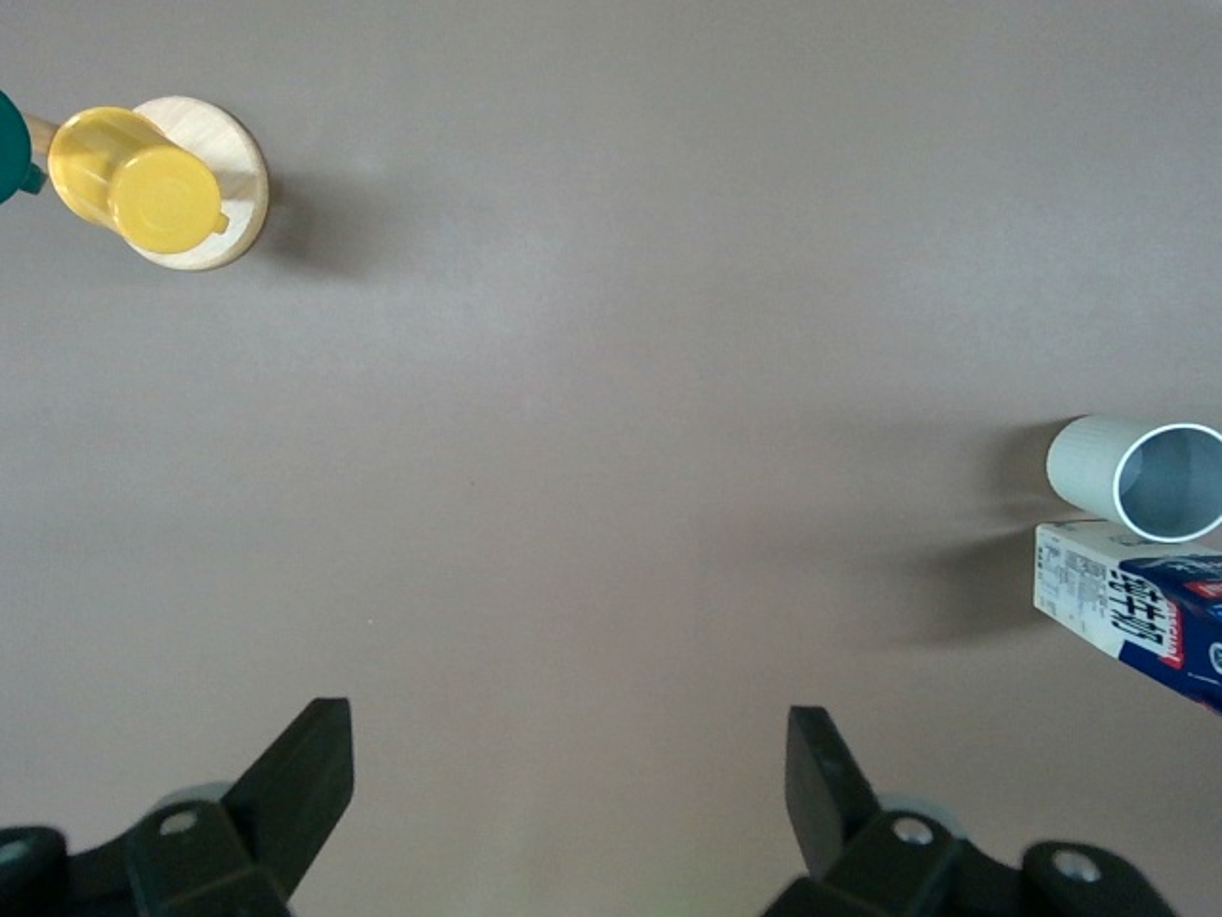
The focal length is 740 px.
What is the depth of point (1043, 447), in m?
0.593
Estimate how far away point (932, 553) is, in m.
0.613
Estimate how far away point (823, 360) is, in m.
0.590
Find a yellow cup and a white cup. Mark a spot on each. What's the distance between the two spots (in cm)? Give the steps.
Yellow cup: at (117, 170), depth ≈ 43.4 cm
White cup: at (1148, 476), depth ≈ 56.8 cm
Difference in the image plane ≈ 73.1 cm
Depth difference = 56.8 - 43.4 = 13.4 cm
Total distance = √(difference in the image plane² + depth difference²) = √(73.1² + 13.4²) = 74.3 cm
